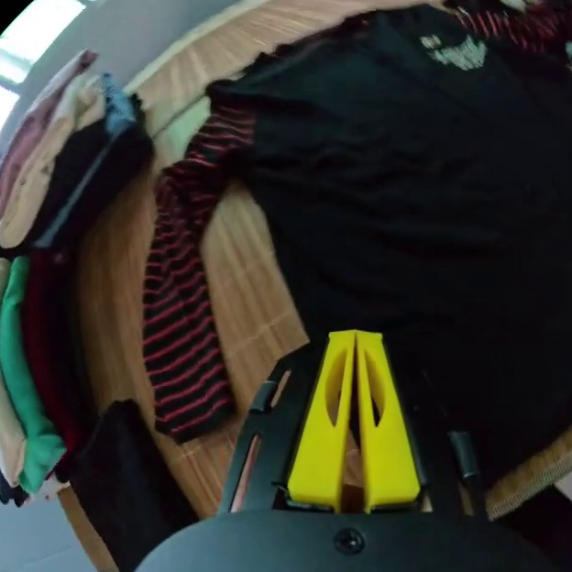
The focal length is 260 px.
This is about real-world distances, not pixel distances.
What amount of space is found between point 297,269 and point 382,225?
8.7 centimetres

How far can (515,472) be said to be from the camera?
10.9cm

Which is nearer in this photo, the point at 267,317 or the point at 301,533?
the point at 301,533

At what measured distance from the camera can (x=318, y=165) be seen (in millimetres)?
265

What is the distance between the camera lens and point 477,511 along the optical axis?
0.035 m

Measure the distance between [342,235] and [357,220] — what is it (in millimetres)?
20

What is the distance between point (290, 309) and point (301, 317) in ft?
0.050

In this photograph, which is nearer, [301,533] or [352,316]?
[301,533]

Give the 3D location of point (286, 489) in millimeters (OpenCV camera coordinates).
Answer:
(-3, 52, 54)

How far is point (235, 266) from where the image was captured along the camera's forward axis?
28.4 cm

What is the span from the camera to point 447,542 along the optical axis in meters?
0.027

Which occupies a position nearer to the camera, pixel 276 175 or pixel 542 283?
pixel 542 283

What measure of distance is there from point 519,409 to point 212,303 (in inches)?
12.19

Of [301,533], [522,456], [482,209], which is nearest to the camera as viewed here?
[301,533]

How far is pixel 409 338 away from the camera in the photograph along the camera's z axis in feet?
0.597

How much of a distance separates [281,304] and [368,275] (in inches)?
3.36

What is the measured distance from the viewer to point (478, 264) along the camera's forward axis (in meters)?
0.171

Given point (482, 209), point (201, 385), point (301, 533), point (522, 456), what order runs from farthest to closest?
point (201, 385) > point (482, 209) > point (522, 456) > point (301, 533)

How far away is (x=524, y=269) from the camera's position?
0.494ft

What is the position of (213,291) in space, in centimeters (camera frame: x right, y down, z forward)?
(-8.1, 0.5, 28.8)

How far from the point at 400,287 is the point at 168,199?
305 millimetres

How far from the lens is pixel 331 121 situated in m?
0.278

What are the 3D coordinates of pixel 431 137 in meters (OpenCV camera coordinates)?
(0.138, -0.164, 0.223)
